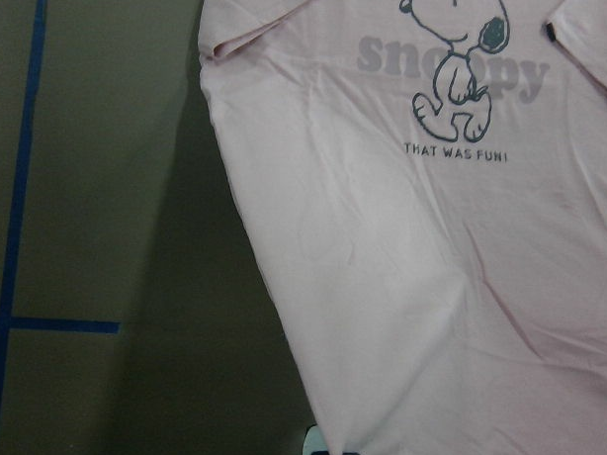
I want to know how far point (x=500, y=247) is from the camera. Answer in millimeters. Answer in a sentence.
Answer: From where the picture was taken, point (x=500, y=247) is about 423 millimeters away.
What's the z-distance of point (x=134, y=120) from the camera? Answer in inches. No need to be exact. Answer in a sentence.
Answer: Along the camera's viewing axis, point (x=134, y=120) is 16 inches out.
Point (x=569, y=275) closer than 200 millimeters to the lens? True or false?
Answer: false
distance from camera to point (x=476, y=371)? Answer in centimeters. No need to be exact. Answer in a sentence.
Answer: From the viewpoint of this photo, point (x=476, y=371) is 39 centimeters away.
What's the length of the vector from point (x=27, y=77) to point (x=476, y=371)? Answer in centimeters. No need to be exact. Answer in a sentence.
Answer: The distance separating point (x=27, y=77) and point (x=476, y=371) is roughly 46 centimeters.
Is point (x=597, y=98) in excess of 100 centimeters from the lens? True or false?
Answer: false
